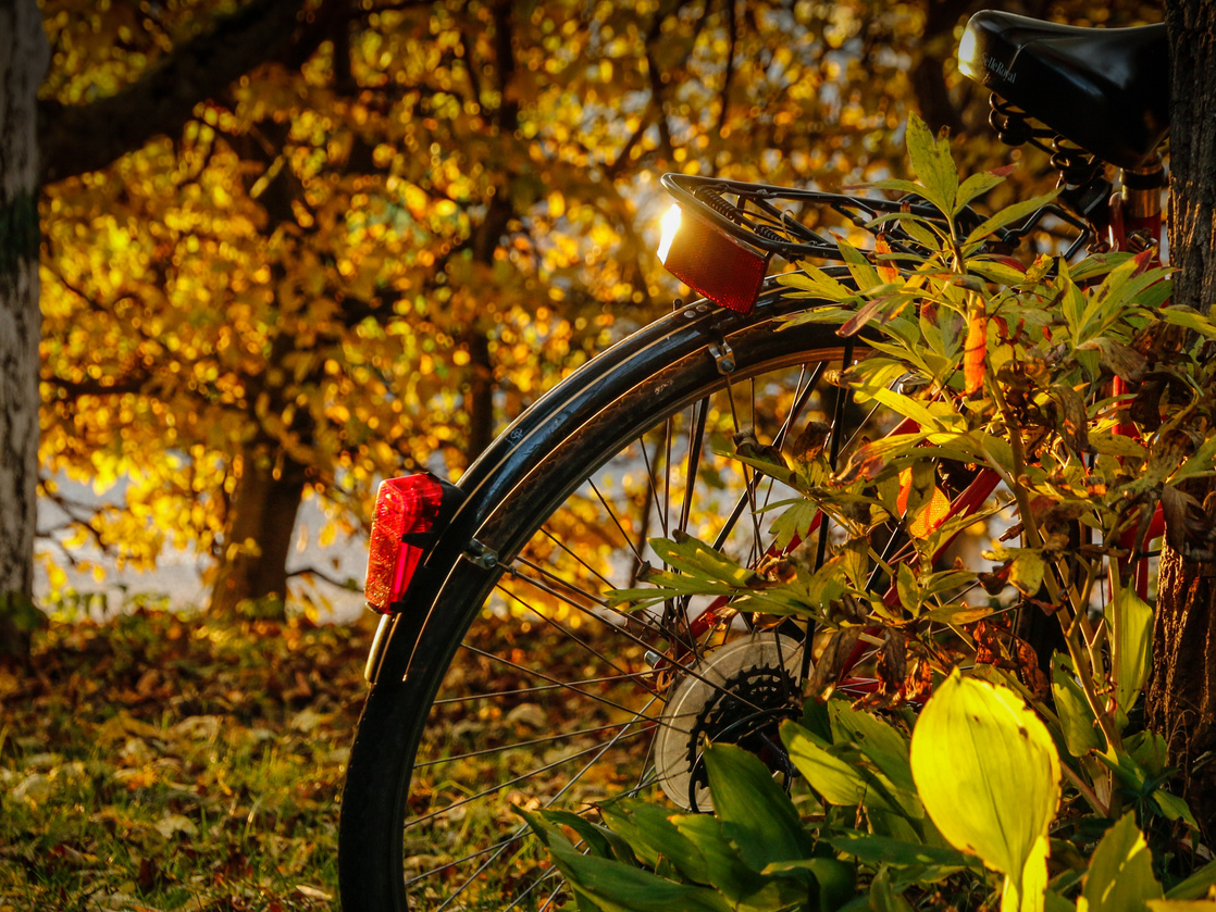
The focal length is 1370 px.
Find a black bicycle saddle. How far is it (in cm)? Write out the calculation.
Location: (1078, 79)
Endpoints: (964, 36), (1168, 115)
Apparent span = sqrt((1168 - 964)^2 + (115 - 36)^2) = 219 px
Physical span: about 20.1 cm
Depth = focal length * physical span / apparent span = 1370 * 20.1 / 219 = 125.7 cm
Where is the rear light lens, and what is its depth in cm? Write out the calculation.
Location: (401, 536)
Endpoints: (375, 610), (423, 474)
Apparent span = sqrt((423 - 375)^2 + (610 - 474)^2) = 144 px
Physical span: about 11.8 cm
Depth = focal length * physical span / apparent span = 1370 * 11.8 / 144 = 112.3 cm
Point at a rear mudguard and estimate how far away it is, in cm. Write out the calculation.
Location: (541, 440)
Endpoints: (375, 665), (777, 282)
Apparent span = sqrt((777 - 375)^2 + (665 - 282)^2) = 555 px
Physical span: about 46.7 cm
Depth = focal length * physical span / apparent span = 1370 * 46.7 / 555 = 115.3 cm
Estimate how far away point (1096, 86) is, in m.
1.246
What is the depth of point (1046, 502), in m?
0.883
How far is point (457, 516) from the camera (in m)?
1.134
